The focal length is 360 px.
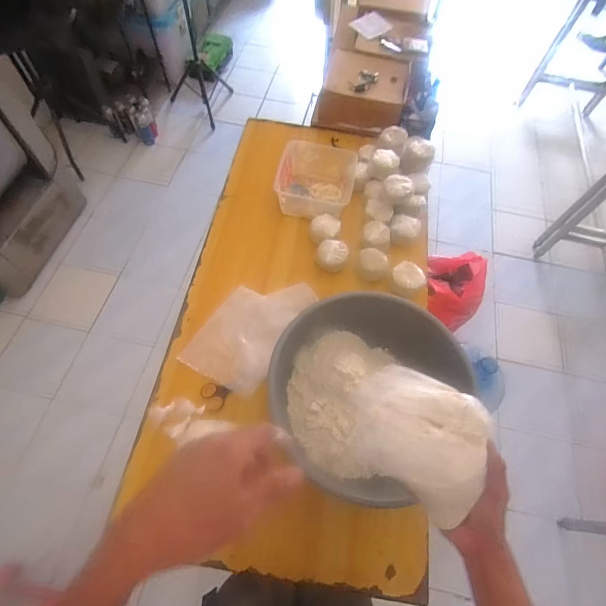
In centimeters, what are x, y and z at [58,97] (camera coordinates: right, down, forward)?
(-139.4, -117.3, 205.4)

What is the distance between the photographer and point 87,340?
5.284ft

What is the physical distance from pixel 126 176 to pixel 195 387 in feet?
5.633

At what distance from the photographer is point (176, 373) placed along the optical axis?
2.571 feet

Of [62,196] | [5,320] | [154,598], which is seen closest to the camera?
[154,598]

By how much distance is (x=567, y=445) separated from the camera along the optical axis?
1.521 m

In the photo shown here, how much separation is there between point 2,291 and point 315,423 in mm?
1670

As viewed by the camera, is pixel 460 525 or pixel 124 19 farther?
pixel 124 19

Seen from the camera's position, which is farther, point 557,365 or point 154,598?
point 557,365

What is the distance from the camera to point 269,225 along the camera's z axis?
38.61 inches

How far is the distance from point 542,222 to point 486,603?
1.959 m

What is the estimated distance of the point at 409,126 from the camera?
116.8 centimetres

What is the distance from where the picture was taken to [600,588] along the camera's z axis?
1341 mm

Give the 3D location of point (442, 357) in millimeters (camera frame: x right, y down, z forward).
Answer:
(276, 108, 714)

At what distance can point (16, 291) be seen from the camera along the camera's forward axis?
5.443ft

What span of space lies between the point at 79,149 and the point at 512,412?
280.2 centimetres

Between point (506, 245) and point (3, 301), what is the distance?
2539mm

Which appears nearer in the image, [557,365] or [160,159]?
[557,365]

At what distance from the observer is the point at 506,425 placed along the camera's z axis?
165.7cm

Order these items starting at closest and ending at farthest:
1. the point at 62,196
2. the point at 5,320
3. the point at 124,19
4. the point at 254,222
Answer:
the point at 254,222 → the point at 5,320 → the point at 62,196 → the point at 124,19

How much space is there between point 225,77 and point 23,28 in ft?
3.791

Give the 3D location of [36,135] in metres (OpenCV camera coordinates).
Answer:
(-1.176, -0.740, 1.592)

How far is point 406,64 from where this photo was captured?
1225 millimetres
